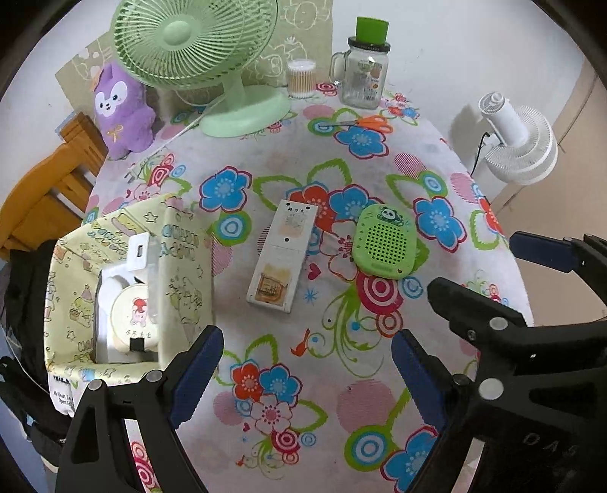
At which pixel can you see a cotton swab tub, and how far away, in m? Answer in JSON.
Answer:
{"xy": [302, 78], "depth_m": 0.338}

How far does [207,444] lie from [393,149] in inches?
18.44

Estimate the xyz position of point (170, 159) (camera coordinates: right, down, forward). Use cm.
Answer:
(-23.4, -18.2, 32.5)

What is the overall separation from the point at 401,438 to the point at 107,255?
1.293 ft

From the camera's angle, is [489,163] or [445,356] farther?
[489,163]

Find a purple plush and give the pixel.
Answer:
(121,110)

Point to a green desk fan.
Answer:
[197, 42]

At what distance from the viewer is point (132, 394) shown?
61 millimetres

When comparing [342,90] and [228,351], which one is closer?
[228,351]

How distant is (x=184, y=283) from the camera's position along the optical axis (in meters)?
0.169

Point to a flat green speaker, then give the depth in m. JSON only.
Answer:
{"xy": [387, 243], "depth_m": 0.249}

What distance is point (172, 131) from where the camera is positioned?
1.183 feet

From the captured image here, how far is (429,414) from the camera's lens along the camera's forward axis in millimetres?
66

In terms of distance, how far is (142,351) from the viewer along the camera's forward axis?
0.185 meters

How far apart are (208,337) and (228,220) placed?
20.0 cm

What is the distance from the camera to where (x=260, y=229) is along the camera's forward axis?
0.878 ft

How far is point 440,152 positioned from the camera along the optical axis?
322 mm

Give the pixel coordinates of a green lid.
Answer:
(371,30)

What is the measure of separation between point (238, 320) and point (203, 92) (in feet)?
1.581

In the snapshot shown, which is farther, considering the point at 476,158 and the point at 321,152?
the point at 476,158

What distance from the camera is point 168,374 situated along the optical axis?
74 mm

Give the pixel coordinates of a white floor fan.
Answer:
[520, 144]

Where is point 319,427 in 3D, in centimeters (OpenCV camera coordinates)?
(1.3, 16.0, 18.8)
